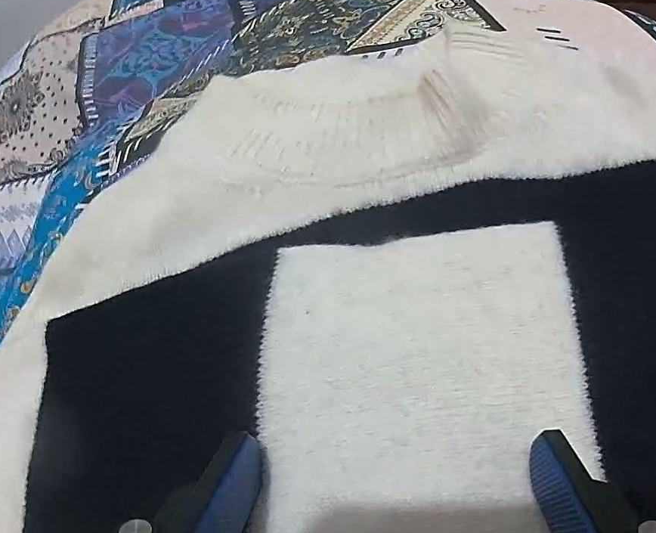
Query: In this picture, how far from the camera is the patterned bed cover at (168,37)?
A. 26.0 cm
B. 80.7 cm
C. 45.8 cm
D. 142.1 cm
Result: C.
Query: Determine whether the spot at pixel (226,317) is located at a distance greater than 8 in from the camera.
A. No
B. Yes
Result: A.
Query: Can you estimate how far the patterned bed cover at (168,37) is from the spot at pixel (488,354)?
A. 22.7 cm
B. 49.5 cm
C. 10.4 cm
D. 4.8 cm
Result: B.
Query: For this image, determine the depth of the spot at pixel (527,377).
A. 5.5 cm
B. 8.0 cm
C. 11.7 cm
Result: C.
